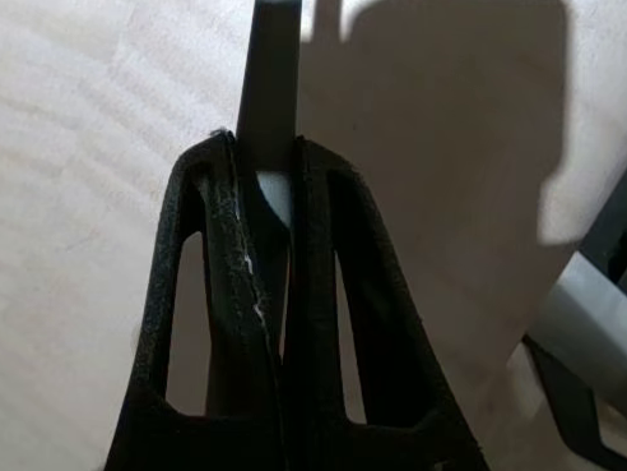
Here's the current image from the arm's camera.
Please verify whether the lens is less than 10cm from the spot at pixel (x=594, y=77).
nope
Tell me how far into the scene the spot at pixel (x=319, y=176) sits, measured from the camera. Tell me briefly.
The depth of the spot at pixel (x=319, y=176) is 12.2cm.
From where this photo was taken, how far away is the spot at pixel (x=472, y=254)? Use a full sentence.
The camera's distance to the spot at pixel (x=472, y=254) comes out to 21.3cm.
